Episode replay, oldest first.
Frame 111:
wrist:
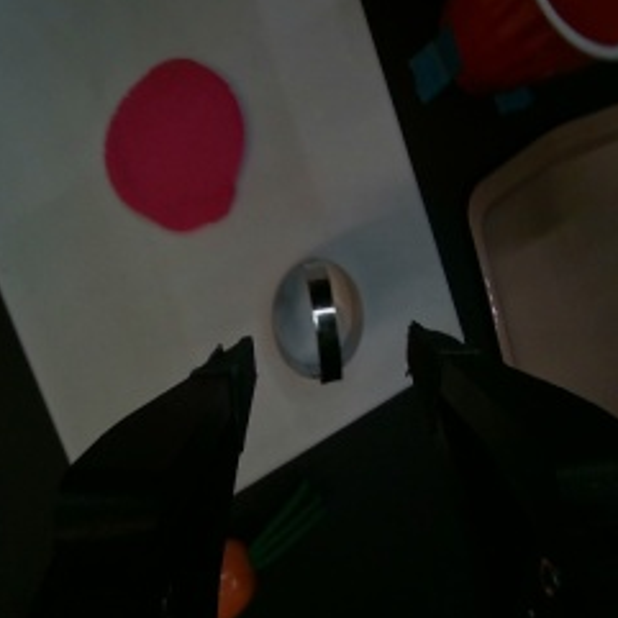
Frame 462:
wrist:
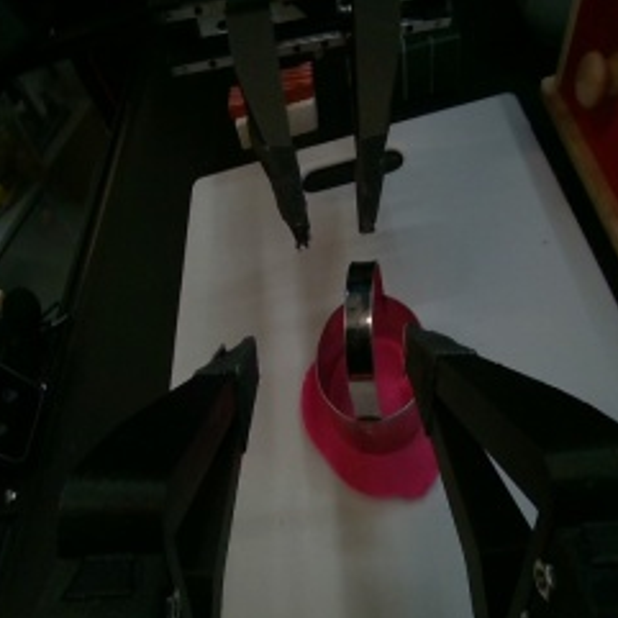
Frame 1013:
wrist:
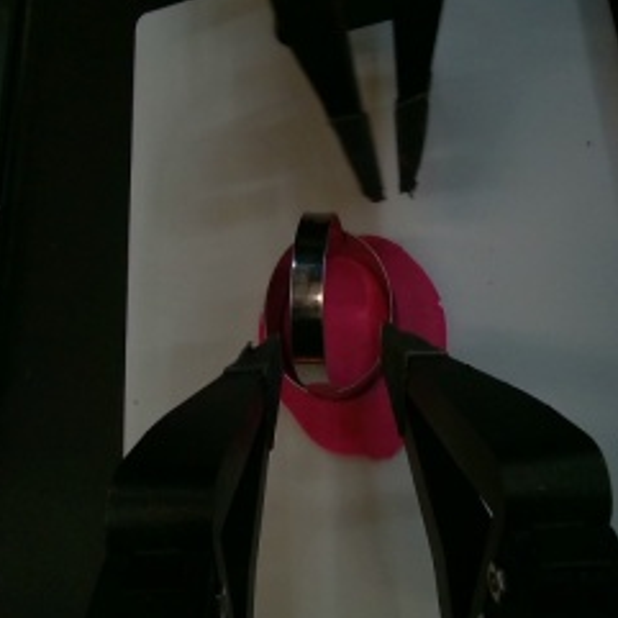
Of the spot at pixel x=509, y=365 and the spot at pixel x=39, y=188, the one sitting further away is the spot at pixel x=39, y=188.
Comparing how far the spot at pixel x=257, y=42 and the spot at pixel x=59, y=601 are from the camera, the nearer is the spot at pixel x=59, y=601.
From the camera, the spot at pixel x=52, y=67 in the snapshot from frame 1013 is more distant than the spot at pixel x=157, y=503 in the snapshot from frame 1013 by 208 millimeters.
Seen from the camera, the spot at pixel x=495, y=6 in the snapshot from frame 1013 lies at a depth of 219 millimeters.
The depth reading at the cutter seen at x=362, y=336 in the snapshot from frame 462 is 181 millimeters.
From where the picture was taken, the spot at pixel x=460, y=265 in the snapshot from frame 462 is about 273 millimeters away.
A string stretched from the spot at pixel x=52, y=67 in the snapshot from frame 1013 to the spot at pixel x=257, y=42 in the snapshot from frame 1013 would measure 152 millimeters.
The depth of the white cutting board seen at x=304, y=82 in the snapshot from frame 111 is 264 millimeters.
